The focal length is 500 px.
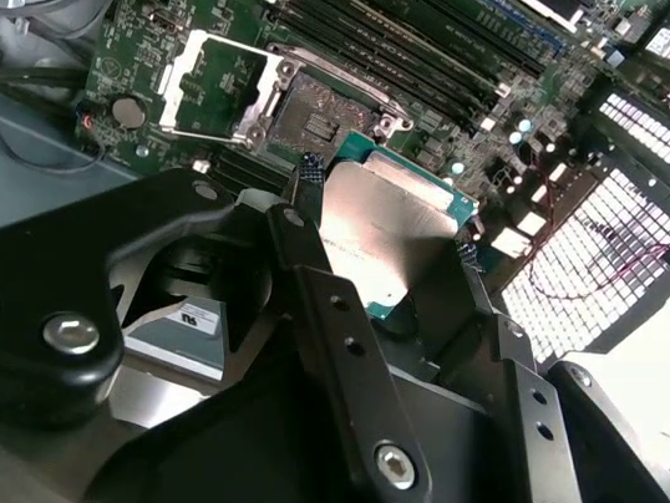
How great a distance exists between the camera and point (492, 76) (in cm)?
30.2

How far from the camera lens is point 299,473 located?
0.062 metres

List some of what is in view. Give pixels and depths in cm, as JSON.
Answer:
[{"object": "cpu", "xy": [384, 230], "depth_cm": 14.9}]

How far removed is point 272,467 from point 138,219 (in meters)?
0.049

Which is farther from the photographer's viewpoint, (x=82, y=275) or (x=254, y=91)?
(x=254, y=91)

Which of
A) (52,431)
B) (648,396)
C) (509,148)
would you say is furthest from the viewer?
(648,396)

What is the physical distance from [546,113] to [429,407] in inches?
11.22

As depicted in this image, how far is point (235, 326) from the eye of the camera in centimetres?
10.8

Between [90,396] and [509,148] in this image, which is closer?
[90,396]

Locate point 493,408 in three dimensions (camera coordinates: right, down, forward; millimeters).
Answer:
(30, 29, 91)

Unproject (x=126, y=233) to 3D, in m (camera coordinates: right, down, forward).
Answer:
(-0.035, -0.003, 0.082)

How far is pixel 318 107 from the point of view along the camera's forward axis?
1.031 ft

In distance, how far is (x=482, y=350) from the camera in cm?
11.4

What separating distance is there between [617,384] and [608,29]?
34.9 centimetres

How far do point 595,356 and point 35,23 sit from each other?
371 mm

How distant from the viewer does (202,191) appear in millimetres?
105

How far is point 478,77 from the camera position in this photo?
27.2cm

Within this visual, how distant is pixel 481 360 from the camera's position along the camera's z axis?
111mm
